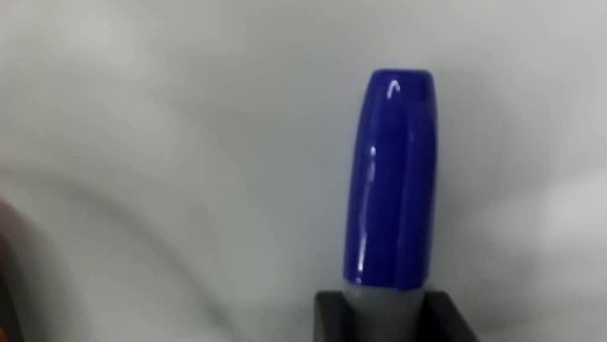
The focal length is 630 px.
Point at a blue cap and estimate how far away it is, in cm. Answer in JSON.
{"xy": [388, 233], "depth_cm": 14.4}
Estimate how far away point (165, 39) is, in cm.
15.3
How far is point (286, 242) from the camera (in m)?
0.17
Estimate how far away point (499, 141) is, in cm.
15.6
